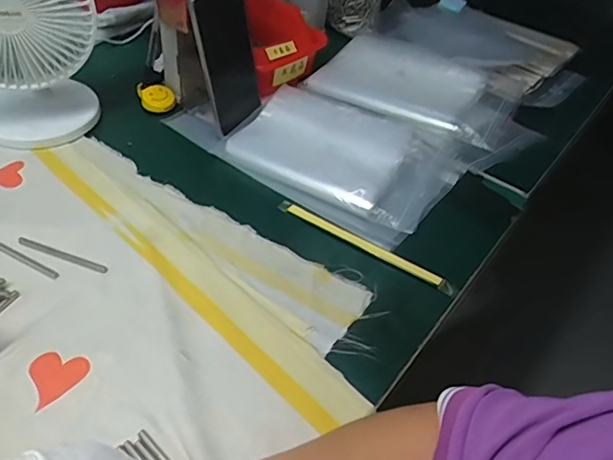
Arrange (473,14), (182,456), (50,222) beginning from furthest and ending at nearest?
(473,14), (50,222), (182,456)

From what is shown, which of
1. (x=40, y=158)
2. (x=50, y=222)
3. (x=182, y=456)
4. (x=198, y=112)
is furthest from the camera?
(x=198, y=112)

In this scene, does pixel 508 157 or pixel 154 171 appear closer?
pixel 154 171

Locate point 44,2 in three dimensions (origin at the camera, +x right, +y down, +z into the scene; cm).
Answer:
(-26.2, -22.7, 53.0)

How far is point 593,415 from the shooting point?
0.27m

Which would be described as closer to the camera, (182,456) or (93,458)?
(93,458)

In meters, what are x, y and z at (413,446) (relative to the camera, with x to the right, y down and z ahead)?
(0.066, 0.135, 0.330)

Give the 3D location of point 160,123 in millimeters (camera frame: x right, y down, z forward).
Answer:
(-182, -133, 661)

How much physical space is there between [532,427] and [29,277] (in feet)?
1.38

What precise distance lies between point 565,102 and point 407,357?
1.947 ft

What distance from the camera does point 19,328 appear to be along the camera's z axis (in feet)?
1.44

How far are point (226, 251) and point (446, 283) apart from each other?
0.22 meters

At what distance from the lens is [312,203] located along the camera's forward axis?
584mm

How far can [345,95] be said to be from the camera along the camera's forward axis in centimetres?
72.1

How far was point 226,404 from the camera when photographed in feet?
1.35

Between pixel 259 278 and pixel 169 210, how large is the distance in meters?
0.13

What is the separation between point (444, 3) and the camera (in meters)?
0.90

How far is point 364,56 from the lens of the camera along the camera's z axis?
0.77 metres

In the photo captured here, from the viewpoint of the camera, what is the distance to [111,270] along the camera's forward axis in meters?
0.49

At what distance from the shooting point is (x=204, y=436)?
391mm

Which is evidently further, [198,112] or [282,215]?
[198,112]

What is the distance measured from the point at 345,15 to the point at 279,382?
2.115 feet

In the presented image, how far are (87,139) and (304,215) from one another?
0.27m
